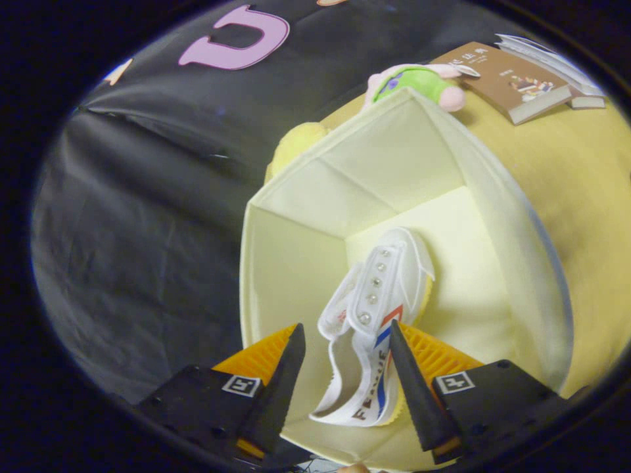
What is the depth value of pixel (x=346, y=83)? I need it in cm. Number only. 51.7
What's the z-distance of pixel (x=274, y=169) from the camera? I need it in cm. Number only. 41.3
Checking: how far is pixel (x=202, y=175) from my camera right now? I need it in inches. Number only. 27.4
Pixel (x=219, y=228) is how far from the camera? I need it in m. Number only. 0.699
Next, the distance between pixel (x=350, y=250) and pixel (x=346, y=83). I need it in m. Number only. 0.629
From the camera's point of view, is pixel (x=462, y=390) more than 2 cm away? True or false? True
